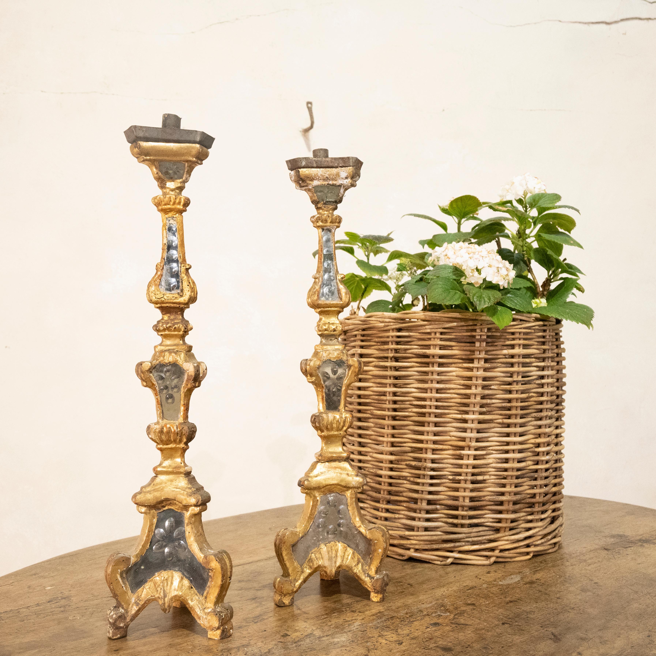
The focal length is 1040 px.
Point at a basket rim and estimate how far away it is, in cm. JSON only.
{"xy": [449, 317], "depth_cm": 143.3}
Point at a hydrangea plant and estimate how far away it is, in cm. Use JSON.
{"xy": [479, 260], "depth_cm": 140.5}
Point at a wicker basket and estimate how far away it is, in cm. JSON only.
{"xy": [458, 433], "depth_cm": 142.3}
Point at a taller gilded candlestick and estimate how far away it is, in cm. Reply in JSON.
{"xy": [172, 385], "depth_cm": 124.1}
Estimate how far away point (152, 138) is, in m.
1.219
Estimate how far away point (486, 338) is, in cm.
143.1
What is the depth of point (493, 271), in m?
1.407
